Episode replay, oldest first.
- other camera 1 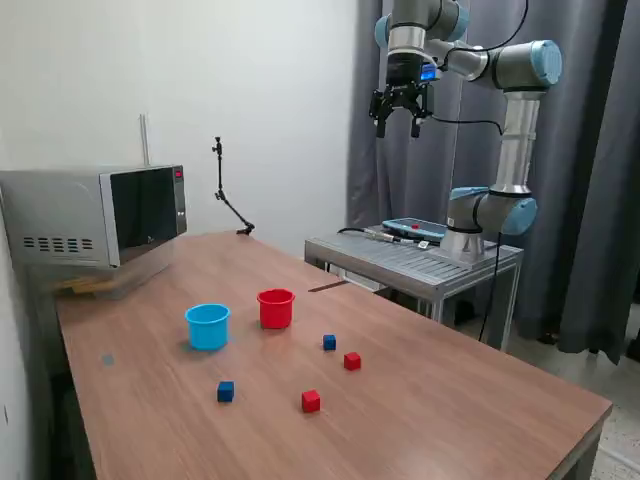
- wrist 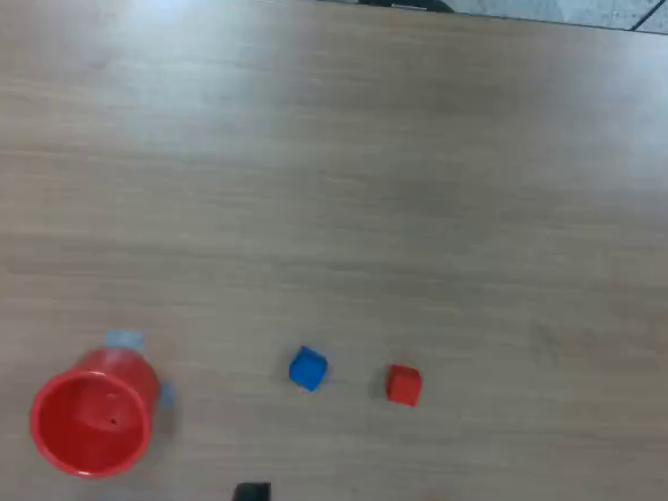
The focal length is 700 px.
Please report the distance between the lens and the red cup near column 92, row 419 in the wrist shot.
The red cup near column 92, row 419 in the wrist shot sits about 63.0cm away.

